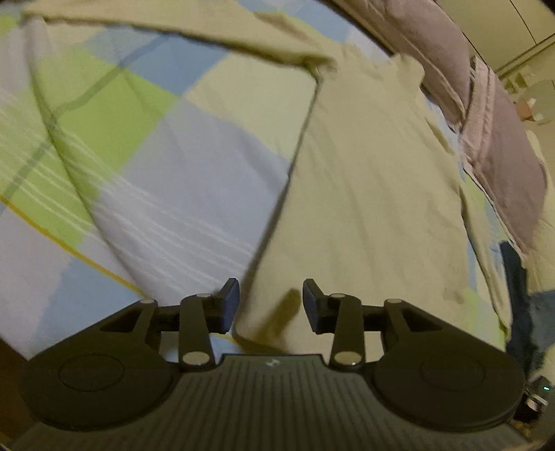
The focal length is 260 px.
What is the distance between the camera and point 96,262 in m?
0.129

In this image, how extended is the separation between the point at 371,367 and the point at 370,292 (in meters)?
0.185

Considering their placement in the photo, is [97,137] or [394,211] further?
[394,211]

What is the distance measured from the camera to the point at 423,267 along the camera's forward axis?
0.288 m

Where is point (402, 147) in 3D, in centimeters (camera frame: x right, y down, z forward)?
(20.6, -12.4, 36.5)

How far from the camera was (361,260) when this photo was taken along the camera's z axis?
0.775 feet

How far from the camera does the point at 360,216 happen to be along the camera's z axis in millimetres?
254

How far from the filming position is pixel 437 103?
0.563m

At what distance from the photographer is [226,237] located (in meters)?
0.178

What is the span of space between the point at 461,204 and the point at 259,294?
51.0 centimetres

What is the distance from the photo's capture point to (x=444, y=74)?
1.598ft

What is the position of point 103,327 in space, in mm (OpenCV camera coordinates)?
(-58, 35, 69)

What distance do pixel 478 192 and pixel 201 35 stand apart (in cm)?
75.1

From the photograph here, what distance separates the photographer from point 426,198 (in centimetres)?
34.9

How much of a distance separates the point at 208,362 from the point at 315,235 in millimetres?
168

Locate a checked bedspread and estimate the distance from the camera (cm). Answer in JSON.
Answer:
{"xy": [145, 194], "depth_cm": 15.8}

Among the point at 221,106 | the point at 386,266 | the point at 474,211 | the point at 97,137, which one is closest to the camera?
the point at 97,137

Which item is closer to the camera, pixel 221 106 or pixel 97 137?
pixel 97 137
